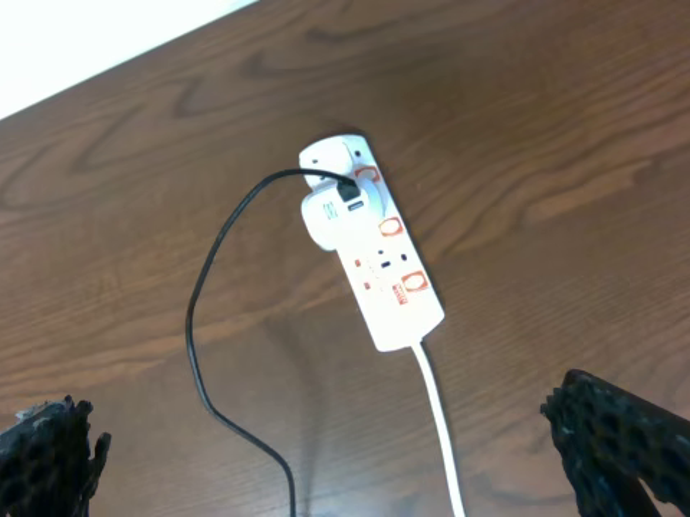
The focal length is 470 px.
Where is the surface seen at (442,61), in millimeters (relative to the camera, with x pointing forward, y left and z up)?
(480, -97, 200)

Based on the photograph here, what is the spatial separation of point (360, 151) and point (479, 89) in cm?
13.7

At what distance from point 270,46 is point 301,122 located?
0.102 metres

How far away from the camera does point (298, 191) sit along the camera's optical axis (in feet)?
1.535

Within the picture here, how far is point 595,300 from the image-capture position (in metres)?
0.418

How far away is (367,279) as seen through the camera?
1.364ft

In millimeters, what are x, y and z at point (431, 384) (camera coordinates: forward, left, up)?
(410, -74, -108)

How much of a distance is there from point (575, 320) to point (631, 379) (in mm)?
61

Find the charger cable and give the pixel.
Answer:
(189, 325)

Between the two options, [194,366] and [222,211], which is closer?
[194,366]

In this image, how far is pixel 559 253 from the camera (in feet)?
1.409

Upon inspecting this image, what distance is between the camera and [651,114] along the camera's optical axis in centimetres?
44.7

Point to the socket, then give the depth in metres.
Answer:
[373,266], 0.417 metres

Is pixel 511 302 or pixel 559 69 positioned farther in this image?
pixel 559 69

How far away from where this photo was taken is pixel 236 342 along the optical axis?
443mm

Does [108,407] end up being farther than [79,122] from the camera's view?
No

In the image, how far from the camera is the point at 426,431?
0.410m

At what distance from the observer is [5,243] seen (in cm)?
49.5

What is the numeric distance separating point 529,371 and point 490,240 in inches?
4.66
